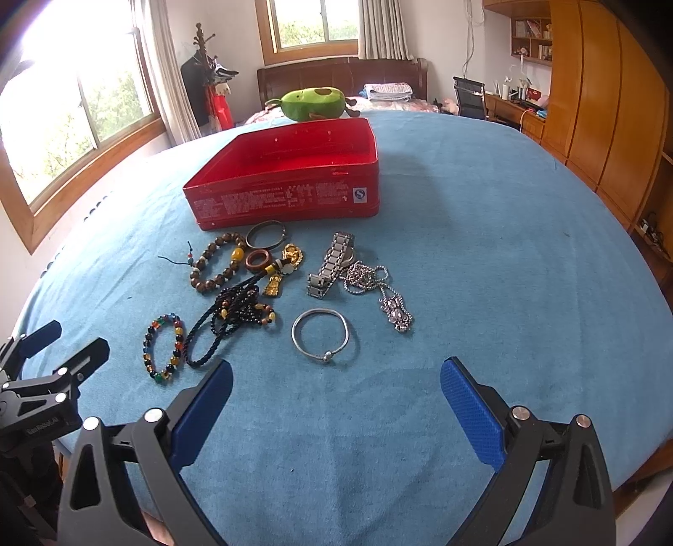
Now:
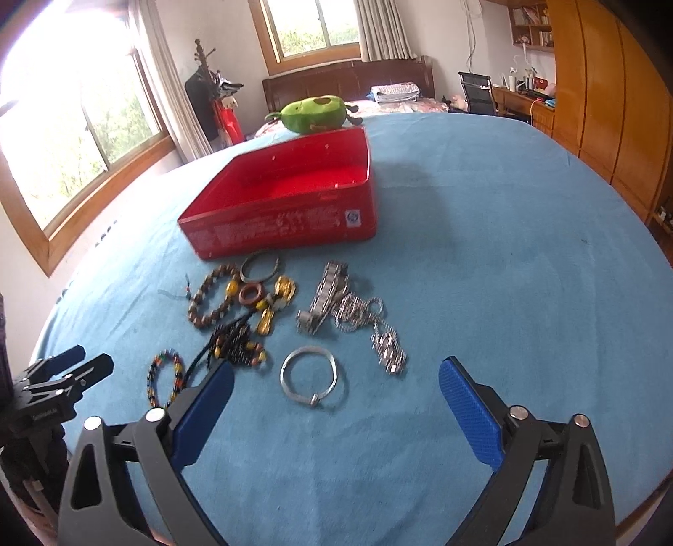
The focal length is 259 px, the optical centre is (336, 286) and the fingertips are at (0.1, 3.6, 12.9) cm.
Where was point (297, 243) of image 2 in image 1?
[303, 216]
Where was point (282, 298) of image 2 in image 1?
[290, 264]
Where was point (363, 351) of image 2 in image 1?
[371, 312]
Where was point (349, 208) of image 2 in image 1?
[357, 186]
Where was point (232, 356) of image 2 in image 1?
[240, 317]
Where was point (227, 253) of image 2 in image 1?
[231, 224]
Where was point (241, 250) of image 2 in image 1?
[245, 221]
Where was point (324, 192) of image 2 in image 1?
[336, 168]
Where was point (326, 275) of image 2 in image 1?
[334, 243]
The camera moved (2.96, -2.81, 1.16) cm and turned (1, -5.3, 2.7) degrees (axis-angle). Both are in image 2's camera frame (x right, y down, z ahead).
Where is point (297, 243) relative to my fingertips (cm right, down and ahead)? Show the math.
In image 1: (303, 216)
Lens distortion: small
Without the rotation = (303, 216) rotated by (-1, 5.3, -2.7) degrees = (324, 222)
Parallax in x = 324 − 297 = 27 px
Pixels from centre = 324 − 336 = -12 px
Depth = (focal length × move right − pixels from centre × move ahead) / parallax = (259 × 2.96 − (-12) × 1.16) / 27 = (766.64 − (-13.92)) / 27 = 780.56 / 27 = 28.9 cm
Right of the camera = (x − centre x) × depth / focal length = (297 − 336) × 28.9 / 259 = -4.4 cm
Down from the camera = (y − centre y) × depth / focal length = (243 − 286) × 28.9 / 259 = -4.8 cm
From the fingertips = (right, down, depth) − fingertips = (-4.4, -4.8, 28.9) − (0.1, 3.6, 12.9) = (-4.5, -8.4, 16.0) cm
Between the fingers? no
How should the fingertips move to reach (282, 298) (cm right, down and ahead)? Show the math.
In image 1: (290, 264)
Lens distortion: small
Without the rotation = (290, 264) rotated by (-1, 5.3, -2.7) degrees = (314, 270)
Parallax in x = 314 − 282 = 32 px
Pixels from centre = 314 − 336 = -22 px
Depth = (focal length × move right − pixels from centre × move ahead) / parallax = (259 × 2.96 − (-22) × 1.16) / 32 = (766.64 − (-25.52)) / 32 = 792.16 / 32 = 24.8 cm
Right of the camera = (x − centre x) × depth / focal length = (282 − 336) × 24.8 / 259 = -5.2 cm
Down from the camera = (y − centre y) × depth / focal length = (298 − 286) × 24.8 / 259 = 1.1 cm
From the fingertips = (right, down, depth) − fingertips = (-5.2, 1.1, 24.8) − (0.1, 3.6, 12.9) = (-5.3, -2.5, 11.9) cm
Between the fingers? no
